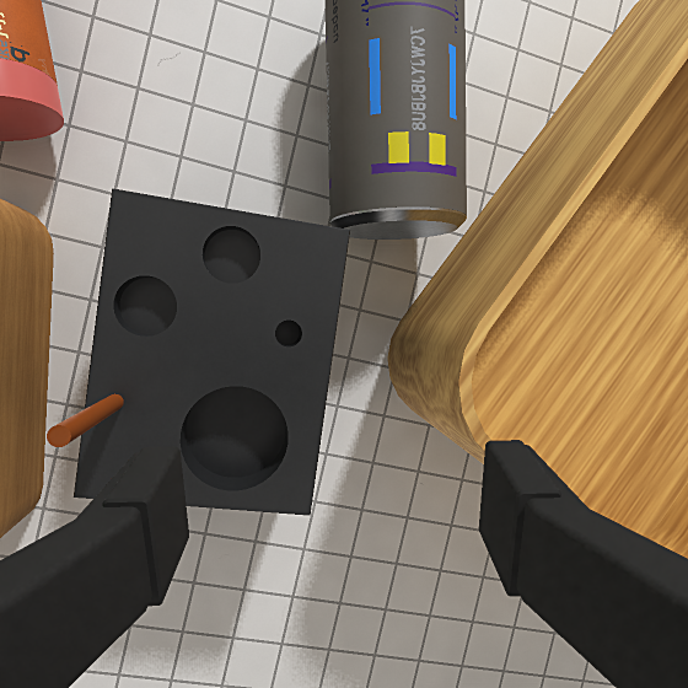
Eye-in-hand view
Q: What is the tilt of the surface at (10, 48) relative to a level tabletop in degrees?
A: 43
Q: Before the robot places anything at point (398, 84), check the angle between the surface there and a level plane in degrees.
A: 13
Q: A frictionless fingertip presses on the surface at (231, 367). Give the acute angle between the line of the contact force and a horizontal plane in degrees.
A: 90
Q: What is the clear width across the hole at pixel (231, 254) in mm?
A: 22
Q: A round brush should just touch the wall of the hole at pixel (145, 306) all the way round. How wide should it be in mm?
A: 23
